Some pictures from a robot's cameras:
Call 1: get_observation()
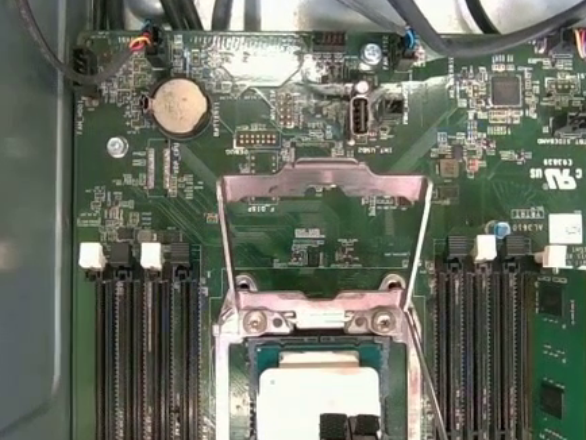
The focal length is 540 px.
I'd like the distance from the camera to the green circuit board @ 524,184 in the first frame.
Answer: 199 millimetres
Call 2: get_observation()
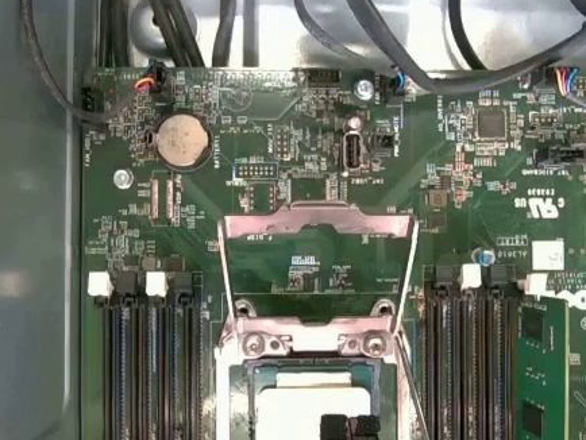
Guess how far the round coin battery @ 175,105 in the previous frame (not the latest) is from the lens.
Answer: 196 millimetres
